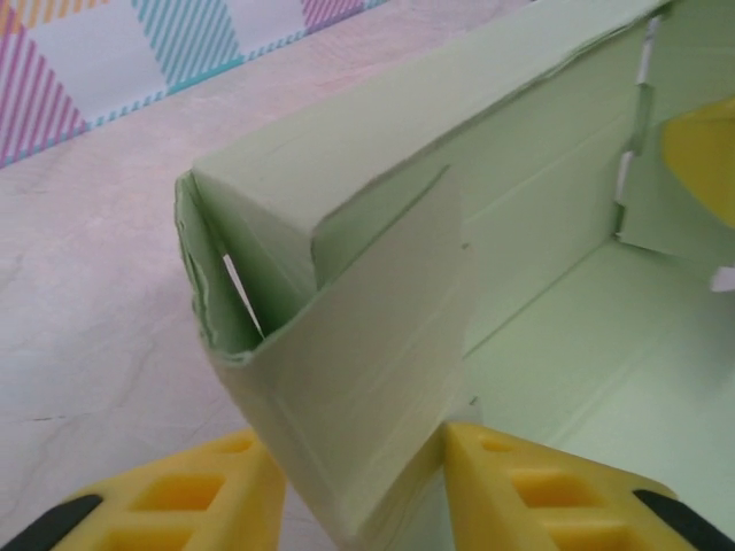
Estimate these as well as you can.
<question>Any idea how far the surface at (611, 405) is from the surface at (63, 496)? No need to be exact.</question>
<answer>About 25 cm.</answer>
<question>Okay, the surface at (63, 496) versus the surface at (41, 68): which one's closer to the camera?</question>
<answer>The surface at (63, 496).</answer>
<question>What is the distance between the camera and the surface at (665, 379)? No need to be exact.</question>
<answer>About 15 cm.</answer>
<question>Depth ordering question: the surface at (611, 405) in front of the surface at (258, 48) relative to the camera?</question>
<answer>Yes.</answer>
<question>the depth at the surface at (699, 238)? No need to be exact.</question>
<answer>About 16 cm.</answer>
